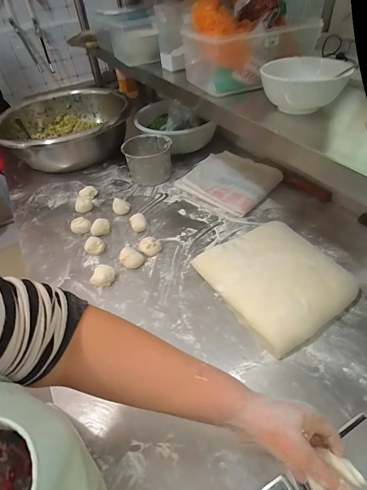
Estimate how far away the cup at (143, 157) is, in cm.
91.3
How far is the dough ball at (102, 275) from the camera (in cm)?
64.9
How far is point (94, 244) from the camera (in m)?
0.70
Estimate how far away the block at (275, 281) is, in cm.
59.0
